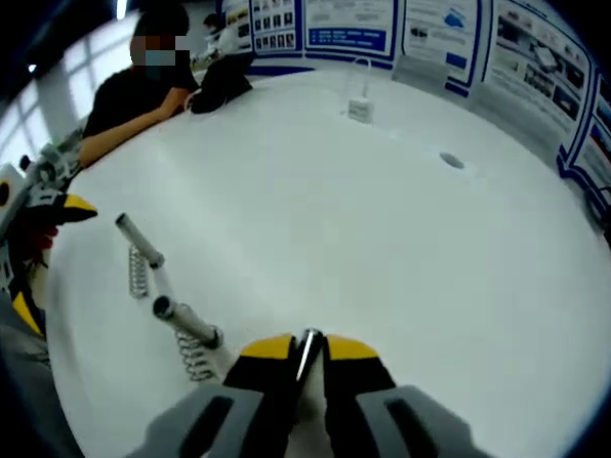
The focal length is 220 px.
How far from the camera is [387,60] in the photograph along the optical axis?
4.858ft

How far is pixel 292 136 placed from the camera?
28.7 cm

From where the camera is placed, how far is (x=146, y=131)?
0.41 meters

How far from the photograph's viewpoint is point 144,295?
13.4 cm

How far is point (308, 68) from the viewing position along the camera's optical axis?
7.186 ft

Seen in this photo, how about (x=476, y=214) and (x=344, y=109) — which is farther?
(x=344, y=109)

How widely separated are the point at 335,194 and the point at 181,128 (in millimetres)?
379

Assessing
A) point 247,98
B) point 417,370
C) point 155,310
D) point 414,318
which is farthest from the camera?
point 247,98

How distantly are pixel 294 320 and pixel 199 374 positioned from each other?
7.4 cm

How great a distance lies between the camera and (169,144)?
1.034 ft

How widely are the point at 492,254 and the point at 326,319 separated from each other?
17.3 centimetres

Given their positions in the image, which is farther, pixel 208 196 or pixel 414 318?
pixel 208 196

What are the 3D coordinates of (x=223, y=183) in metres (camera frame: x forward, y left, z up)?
(0.220, 0.089, 0.050)

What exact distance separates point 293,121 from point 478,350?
38.1 cm

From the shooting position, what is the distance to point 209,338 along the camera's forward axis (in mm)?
107

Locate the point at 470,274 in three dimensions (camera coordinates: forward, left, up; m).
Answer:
(0.139, -0.138, -0.037)

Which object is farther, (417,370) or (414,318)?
(414,318)

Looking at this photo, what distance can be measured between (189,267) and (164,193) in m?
0.13

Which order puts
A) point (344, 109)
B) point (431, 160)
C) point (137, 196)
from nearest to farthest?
point (137, 196), point (431, 160), point (344, 109)

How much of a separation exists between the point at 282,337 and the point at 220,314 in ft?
0.18

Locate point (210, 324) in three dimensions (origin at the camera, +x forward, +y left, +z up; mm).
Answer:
(123, 63, -63)

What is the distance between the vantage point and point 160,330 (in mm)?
117

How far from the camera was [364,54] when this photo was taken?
1587mm
